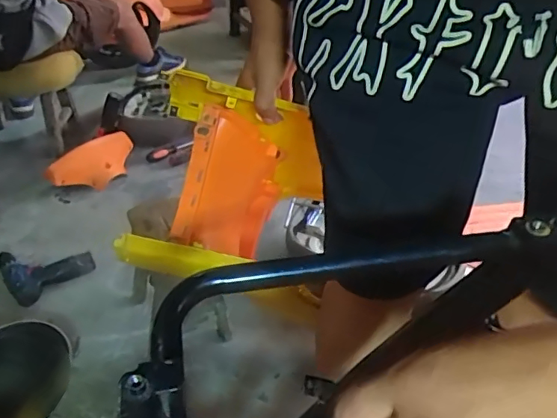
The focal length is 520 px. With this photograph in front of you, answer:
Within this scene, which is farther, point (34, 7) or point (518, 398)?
point (34, 7)

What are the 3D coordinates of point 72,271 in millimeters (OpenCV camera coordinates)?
(-487, 147, 1194)

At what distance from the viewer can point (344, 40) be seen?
1.529ft

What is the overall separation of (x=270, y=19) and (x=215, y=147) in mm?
217

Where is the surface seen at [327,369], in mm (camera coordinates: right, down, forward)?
(54, 185, 611)

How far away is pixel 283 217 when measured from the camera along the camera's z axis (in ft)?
3.930

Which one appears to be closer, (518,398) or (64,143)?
(518,398)

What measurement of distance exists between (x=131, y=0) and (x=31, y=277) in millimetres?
1370

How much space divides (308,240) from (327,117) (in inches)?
27.17

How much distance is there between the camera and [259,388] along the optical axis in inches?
38.15

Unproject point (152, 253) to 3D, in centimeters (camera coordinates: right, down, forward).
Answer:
(-14.8, 5.2, 60.0)

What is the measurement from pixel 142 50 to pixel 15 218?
1004mm

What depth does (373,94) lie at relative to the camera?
467 mm

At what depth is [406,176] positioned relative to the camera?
48.7cm

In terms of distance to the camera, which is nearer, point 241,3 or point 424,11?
point 424,11

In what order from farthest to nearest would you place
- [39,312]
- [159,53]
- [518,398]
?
[159,53] → [39,312] → [518,398]

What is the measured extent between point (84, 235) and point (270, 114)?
0.819 meters

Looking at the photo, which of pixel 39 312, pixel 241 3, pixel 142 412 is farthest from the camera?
pixel 241 3

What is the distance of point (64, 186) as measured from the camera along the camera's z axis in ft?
5.045

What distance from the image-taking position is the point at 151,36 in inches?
86.16

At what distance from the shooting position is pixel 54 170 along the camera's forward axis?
4.869ft

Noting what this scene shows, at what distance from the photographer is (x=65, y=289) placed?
116.7 centimetres

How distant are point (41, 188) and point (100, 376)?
0.789 m
